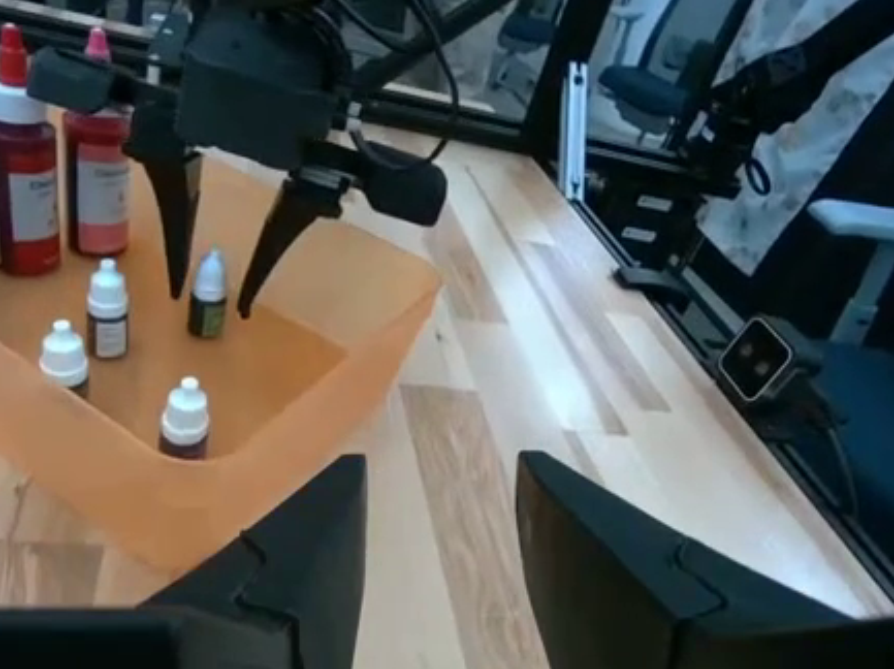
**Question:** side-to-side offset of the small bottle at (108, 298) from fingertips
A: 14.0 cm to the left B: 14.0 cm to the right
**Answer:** A: 14.0 cm to the left

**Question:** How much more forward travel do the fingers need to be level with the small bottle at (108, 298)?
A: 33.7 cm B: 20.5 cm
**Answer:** B: 20.5 cm

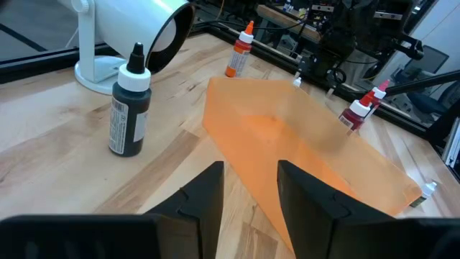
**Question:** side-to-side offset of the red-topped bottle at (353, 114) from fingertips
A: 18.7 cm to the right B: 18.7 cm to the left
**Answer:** A: 18.7 cm to the right

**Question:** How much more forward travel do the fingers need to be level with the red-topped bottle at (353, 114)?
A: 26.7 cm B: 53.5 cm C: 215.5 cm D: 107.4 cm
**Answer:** A: 26.7 cm

